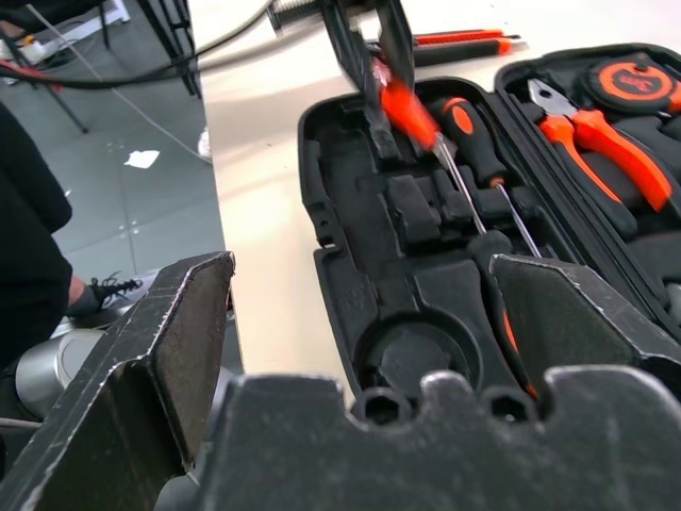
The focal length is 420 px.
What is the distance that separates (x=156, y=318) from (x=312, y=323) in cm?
17.8

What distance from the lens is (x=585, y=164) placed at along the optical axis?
25.5cm

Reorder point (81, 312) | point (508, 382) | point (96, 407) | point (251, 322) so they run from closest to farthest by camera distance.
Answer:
point (96, 407) < point (508, 382) < point (251, 322) < point (81, 312)

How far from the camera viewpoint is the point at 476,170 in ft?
0.877

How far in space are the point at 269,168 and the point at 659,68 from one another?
11.26 inches

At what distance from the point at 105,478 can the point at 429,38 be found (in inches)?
16.21

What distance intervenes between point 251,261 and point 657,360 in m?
0.233

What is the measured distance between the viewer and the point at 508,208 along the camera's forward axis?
24.5 cm

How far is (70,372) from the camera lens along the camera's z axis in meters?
0.361

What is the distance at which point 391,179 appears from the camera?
0.265m

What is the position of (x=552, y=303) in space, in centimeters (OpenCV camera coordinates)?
(3.9, 1.0, 7.6)

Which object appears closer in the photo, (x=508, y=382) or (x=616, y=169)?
(x=508, y=382)

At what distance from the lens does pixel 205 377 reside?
7.7 cm

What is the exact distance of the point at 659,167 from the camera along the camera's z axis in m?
0.245

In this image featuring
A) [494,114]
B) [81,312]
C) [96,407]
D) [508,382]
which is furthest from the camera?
[81,312]

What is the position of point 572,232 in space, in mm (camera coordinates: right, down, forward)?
(125, -10, 225)

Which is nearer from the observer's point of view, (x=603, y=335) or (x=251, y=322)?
(x=603, y=335)

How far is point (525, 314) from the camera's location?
88 mm

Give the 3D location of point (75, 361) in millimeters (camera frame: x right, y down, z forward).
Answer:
(-232, 98, 370)

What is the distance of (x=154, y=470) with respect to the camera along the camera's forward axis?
0.201ft

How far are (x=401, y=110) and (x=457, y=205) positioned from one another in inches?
3.28

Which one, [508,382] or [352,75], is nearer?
[508,382]

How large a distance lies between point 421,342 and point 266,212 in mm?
143
